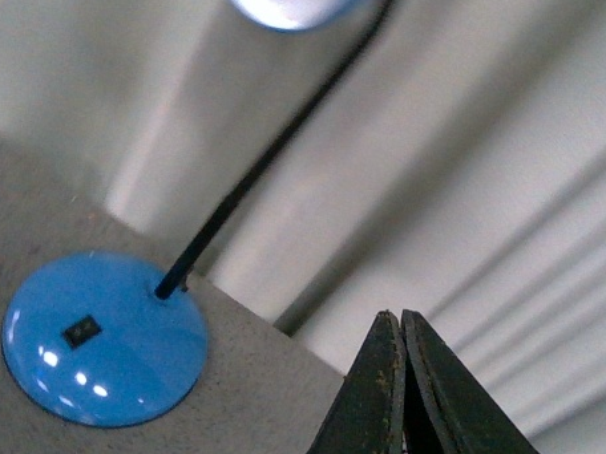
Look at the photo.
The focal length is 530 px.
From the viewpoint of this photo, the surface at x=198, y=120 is 42.1cm away.
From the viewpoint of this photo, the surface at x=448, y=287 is 40.9cm away.
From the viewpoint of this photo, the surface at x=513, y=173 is 34.0cm away.
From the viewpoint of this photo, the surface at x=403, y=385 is 7.8cm away.
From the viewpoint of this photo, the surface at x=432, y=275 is 40.8cm away.
